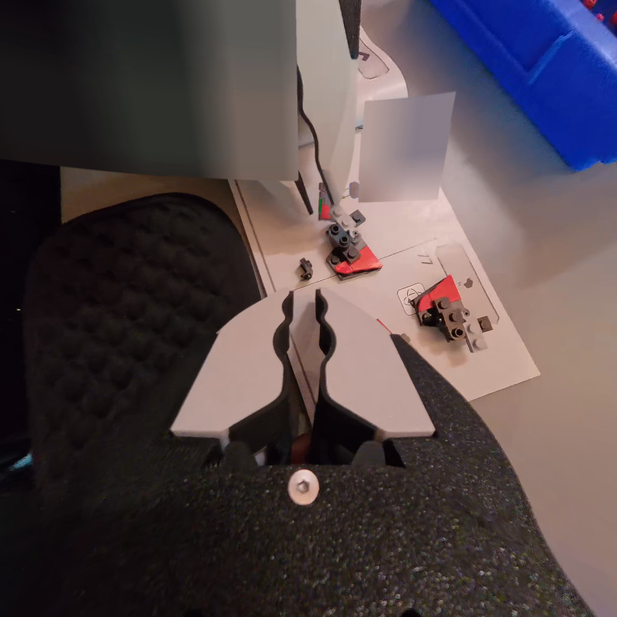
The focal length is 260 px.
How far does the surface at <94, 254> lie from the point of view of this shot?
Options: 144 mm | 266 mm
144 mm
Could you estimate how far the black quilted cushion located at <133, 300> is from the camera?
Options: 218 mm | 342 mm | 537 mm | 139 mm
139 mm
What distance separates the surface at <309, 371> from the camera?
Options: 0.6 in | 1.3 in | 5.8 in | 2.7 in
5.8 in
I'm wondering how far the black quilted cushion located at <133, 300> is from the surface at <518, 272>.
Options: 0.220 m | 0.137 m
0.220 m
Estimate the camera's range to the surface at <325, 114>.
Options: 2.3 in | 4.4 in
4.4 in
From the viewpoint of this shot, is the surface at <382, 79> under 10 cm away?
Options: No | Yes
No
